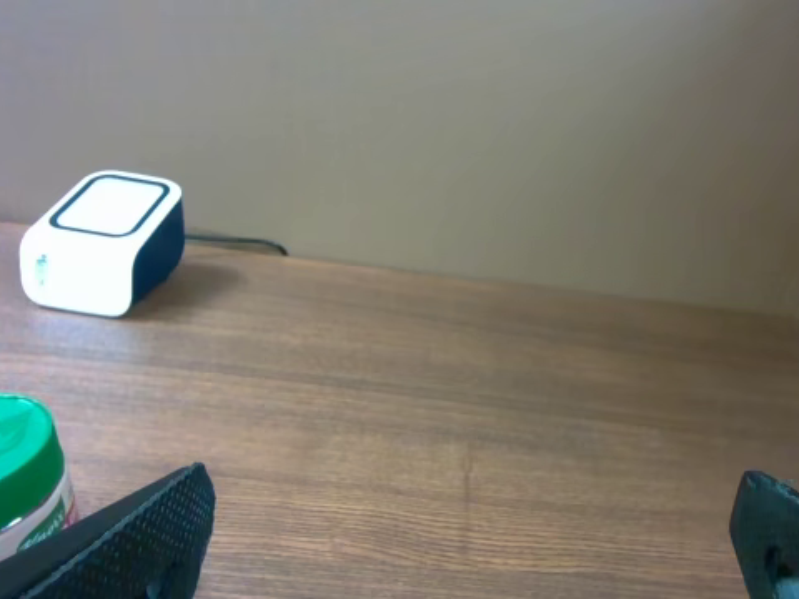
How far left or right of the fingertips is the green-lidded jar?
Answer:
0.176 m to the left, more or less.
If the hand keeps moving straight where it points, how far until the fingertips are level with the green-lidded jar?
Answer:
0.080 m from the fingertips.
